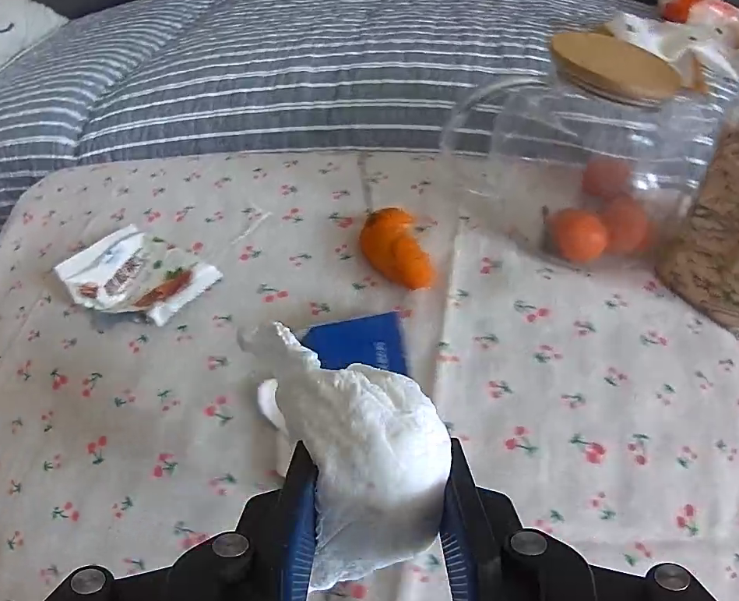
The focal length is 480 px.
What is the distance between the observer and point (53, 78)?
49.0 cm

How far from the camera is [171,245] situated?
1.001 ft

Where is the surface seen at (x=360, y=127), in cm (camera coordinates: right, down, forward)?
(-0.8, -14.3, 37.9)

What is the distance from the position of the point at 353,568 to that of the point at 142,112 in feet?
1.53

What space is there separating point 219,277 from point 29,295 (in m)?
0.17

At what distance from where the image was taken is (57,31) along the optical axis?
70.5 cm

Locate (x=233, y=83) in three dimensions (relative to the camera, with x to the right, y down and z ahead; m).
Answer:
(-0.127, -0.203, 0.404)

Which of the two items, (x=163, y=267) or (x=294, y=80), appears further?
(x=294, y=80)

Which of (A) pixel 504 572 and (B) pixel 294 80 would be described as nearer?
(A) pixel 504 572

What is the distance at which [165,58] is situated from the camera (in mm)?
466

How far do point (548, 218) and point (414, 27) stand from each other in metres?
0.27

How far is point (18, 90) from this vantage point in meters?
0.49

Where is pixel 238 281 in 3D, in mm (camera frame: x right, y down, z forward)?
(-83, -13, 299)

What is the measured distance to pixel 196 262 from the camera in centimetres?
29.5

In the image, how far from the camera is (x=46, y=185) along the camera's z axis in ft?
1.32

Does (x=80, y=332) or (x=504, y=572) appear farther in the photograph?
(x=80, y=332)

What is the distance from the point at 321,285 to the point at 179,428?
119 mm

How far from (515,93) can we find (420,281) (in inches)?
5.05

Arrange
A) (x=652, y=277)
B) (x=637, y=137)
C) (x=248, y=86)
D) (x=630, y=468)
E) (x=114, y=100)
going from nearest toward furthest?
(x=630, y=468)
(x=637, y=137)
(x=652, y=277)
(x=248, y=86)
(x=114, y=100)

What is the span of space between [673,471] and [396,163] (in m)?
0.28

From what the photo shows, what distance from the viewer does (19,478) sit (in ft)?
0.70

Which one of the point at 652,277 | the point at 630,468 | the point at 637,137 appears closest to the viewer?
the point at 630,468

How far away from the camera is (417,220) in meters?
0.32
